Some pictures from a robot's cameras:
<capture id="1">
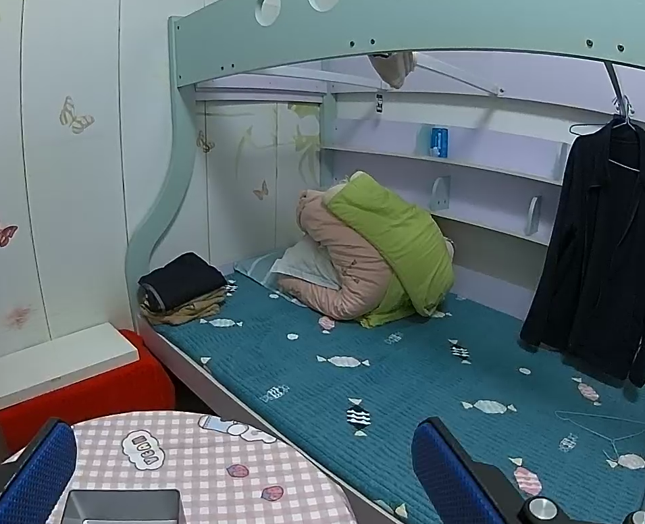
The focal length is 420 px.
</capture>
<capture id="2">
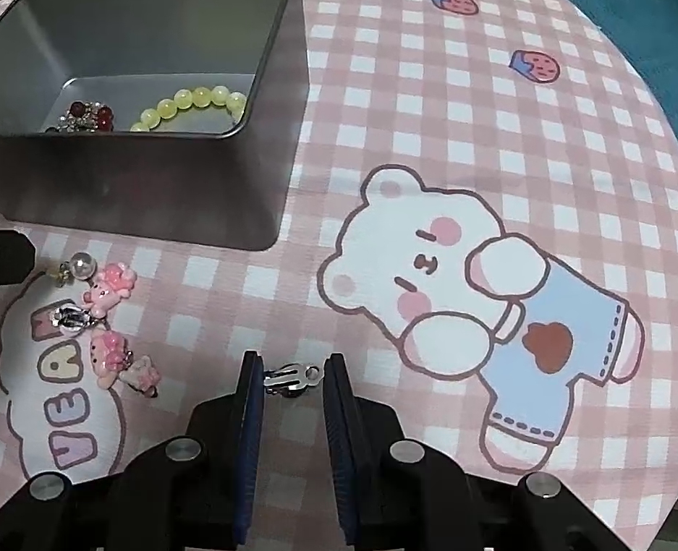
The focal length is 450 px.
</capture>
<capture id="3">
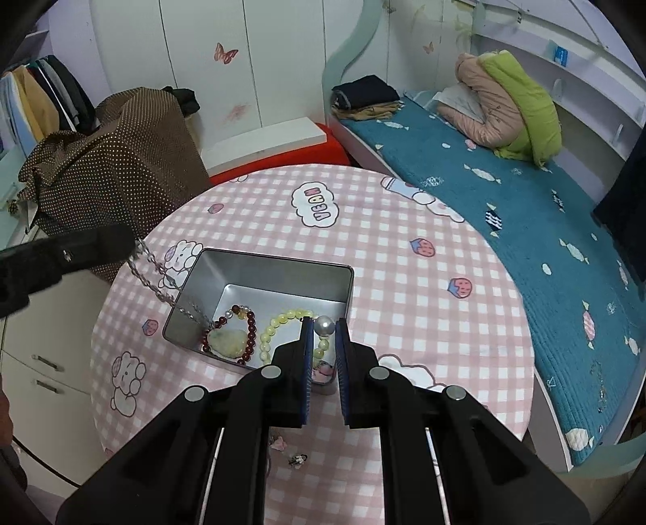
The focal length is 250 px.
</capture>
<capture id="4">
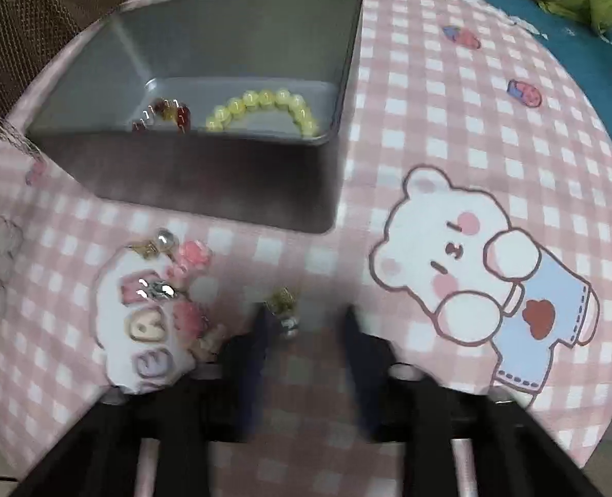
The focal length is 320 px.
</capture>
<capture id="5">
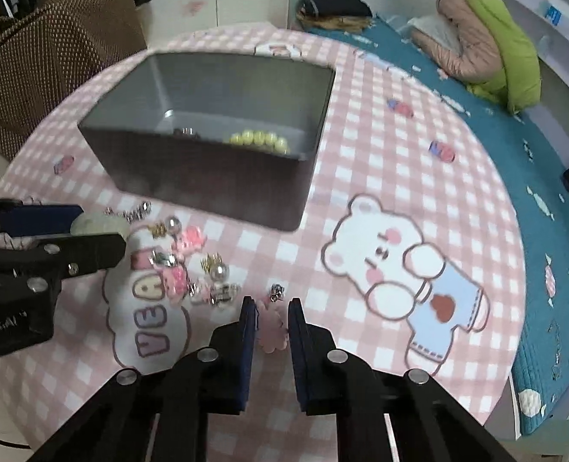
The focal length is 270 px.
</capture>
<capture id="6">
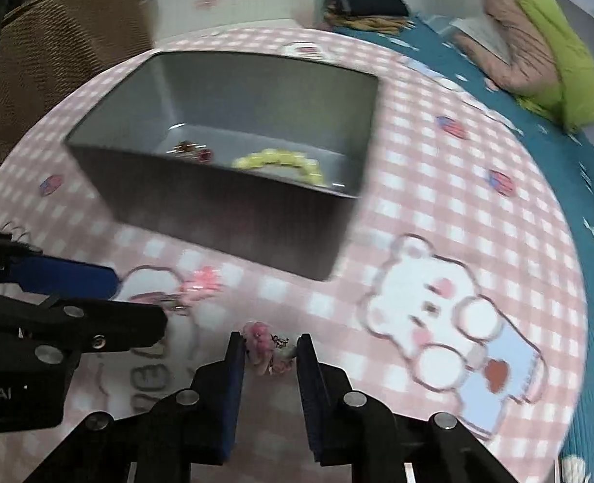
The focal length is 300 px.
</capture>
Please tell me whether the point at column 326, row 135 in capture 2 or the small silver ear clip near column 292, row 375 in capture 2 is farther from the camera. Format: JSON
{"answer": "point at column 326, row 135 in capture 2"}
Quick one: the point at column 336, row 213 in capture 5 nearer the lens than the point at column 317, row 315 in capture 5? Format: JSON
{"answer": false}
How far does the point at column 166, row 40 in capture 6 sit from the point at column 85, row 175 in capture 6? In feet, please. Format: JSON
{"answer_ft": 4.3}
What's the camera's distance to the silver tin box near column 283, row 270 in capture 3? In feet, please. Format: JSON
{"answer_ft": 0.7}
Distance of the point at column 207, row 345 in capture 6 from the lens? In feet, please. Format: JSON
{"answer_ft": 0.4}
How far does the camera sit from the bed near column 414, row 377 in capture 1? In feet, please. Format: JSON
{"answer_ft": 4.2}
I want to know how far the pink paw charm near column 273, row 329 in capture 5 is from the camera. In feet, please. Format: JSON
{"answer_ft": 0.4}
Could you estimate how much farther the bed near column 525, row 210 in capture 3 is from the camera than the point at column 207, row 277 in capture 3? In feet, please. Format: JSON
{"answer_ft": 1.5}
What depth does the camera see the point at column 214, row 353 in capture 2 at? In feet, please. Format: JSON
{"answer_ft": 0.5}
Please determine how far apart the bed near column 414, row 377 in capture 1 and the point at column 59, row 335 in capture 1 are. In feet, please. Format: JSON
{"answer_ft": 4.5}
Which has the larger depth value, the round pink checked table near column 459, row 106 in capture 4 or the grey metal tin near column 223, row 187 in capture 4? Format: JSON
{"answer": "round pink checked table"}
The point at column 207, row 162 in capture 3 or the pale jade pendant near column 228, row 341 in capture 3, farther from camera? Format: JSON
{"answer": "point at column 207, row 162 in capture 3"}
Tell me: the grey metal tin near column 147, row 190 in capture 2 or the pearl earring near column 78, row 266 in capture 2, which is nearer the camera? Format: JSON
{"answer": "grey metal tin"}
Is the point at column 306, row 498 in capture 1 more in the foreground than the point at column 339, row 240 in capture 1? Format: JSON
{"answer": true}
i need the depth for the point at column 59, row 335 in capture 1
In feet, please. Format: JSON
{"answer_ft": 4.7}
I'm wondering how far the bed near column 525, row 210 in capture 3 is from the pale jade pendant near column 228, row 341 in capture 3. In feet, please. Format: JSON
{"answer_ft": 3.3}
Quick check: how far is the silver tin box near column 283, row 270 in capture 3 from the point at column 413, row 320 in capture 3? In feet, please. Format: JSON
{"answer_ft": 0.4}
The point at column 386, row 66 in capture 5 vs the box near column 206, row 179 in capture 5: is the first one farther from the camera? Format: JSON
{"answer": true}
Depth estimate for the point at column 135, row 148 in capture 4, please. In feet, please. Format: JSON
{"answer_ft": 0.3}
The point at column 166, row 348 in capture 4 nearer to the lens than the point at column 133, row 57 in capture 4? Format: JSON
{"answer": true}
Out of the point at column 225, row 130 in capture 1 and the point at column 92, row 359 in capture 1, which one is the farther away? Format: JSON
{"answer": "point at column 225, row 130 in capture 1"}
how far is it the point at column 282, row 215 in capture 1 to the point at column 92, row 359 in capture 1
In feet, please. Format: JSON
{"answer_ft": 4.0}
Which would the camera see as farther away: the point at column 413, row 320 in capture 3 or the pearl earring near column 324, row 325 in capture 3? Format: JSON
{"answer": "point at column 413, row 320 in capture 3"}
